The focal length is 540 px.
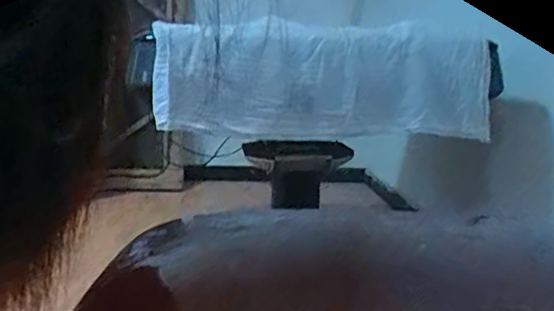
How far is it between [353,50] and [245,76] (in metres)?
0.249

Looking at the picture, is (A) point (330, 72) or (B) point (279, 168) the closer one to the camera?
(A) point (330, 72)

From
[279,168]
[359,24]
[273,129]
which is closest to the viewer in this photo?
[359,24]

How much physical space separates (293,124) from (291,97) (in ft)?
0.217

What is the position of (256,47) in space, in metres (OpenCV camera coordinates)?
(-0.046, -0.238, 1.190)

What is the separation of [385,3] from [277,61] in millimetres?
263

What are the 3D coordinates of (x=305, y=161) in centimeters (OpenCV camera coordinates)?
(8.1, 1.8, 156.0)

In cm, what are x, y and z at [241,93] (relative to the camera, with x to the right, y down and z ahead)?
(-8.0, -14.1, 122.3)

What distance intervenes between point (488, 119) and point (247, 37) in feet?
1.845

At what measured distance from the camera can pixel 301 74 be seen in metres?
1.243

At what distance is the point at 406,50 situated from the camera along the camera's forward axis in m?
1.197

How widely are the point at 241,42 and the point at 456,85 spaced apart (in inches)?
18.78

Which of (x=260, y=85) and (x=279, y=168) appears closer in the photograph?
(x=260, y=85)

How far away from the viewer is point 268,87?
1230 millimetres

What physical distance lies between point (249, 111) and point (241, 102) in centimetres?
2.8

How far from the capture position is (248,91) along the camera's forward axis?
4.010 feet

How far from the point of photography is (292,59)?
3.997ft

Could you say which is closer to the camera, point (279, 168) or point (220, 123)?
point (220, 123)

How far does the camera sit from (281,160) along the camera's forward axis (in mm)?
1615

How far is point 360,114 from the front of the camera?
4.012 feet

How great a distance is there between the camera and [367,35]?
118.6cm

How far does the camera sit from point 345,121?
1.235 m

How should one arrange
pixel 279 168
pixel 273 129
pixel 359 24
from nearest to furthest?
pixel 359 24 → pixel 273 129 → pixel 279 168
